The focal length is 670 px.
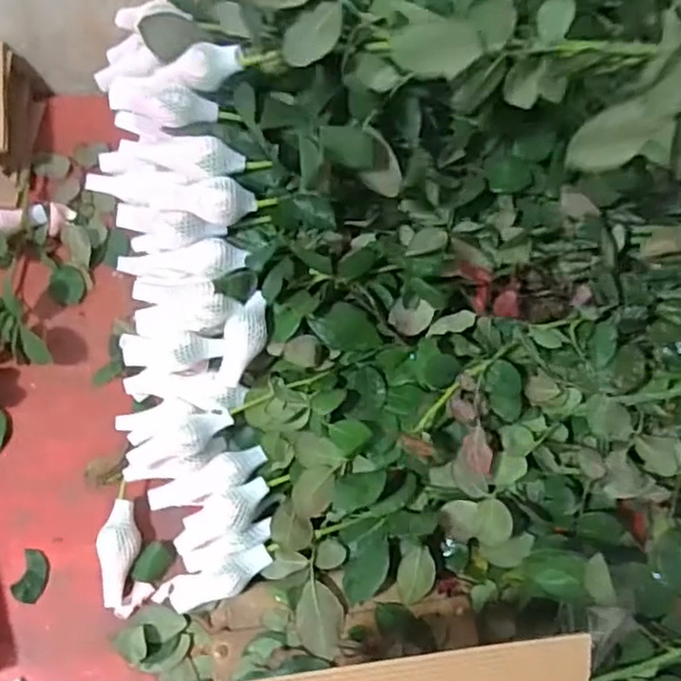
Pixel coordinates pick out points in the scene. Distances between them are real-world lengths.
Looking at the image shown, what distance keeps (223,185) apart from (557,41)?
245 mm

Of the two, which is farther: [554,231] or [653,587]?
[554,231]

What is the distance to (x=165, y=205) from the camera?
53.2 cm

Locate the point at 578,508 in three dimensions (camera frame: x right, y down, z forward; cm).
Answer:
(19.4, 14.0, 55.4)

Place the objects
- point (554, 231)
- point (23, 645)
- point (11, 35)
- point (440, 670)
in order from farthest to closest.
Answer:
point (11, 35), point (554, 231), point (23, 645), point (440, 670)

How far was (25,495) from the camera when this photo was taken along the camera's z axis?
1.788 ft

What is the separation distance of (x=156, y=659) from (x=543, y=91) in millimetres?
497

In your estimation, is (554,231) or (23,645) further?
(554,231)

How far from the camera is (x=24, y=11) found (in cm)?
67.5

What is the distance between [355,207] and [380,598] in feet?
1.041

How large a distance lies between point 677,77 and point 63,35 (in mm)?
578

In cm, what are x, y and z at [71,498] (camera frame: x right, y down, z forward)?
(-22.8, 13.4, 54.2)

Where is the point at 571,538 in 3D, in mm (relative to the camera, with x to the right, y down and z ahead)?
(188, 164, 548)

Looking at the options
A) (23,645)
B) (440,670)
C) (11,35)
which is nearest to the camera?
(440,670)

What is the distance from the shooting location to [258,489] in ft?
1.673

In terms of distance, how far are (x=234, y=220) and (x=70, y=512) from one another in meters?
0.276

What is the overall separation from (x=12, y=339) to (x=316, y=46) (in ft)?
1.188

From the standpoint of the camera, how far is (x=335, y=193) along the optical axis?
531mm

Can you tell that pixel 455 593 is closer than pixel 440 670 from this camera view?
No

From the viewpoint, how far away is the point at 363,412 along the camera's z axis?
0.534 m

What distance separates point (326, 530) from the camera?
0.522 m

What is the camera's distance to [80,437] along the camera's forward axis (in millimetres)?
560

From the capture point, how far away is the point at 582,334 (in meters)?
0.574
